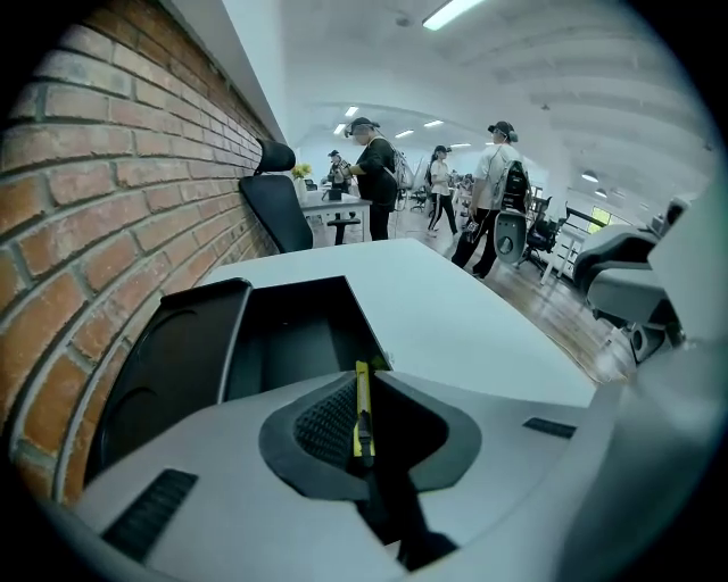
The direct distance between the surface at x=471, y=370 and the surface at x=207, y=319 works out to 0.297 metres.
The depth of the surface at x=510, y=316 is 0.238 metres.
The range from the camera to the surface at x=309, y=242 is 1.232 metres.
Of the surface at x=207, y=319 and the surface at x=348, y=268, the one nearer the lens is the surface at x=207, y=319.
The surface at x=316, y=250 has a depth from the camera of 0.465 metres.
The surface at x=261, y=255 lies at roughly 0.878 metres from the camera.
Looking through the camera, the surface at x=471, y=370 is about 0.174 metres away.
